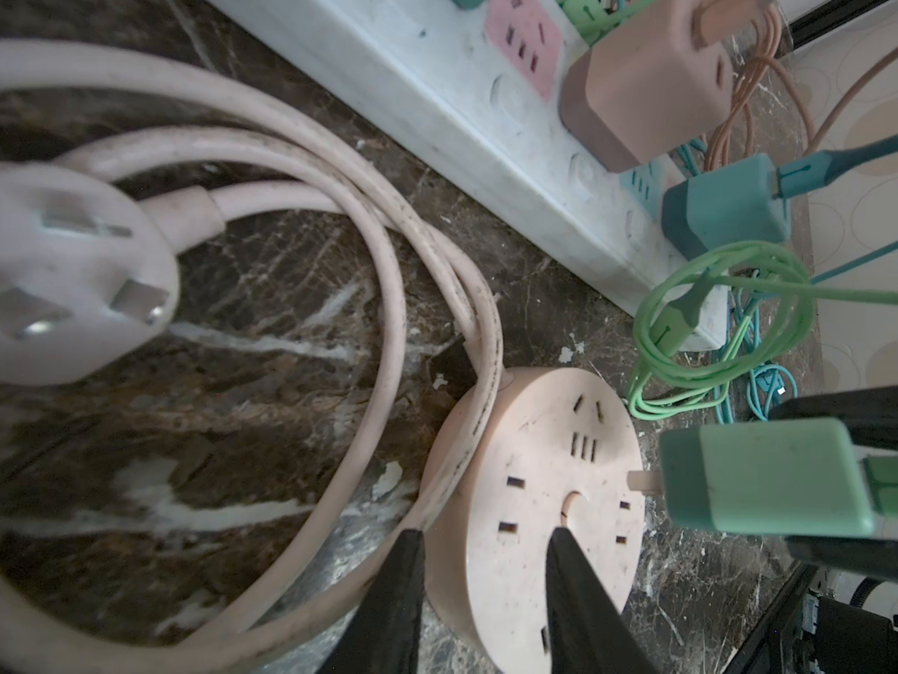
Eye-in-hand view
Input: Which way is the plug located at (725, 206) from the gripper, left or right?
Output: Right!
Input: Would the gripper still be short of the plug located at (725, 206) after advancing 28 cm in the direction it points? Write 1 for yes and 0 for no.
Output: 0
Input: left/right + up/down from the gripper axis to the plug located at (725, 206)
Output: Right 11.3 cm, up 6.0 cm
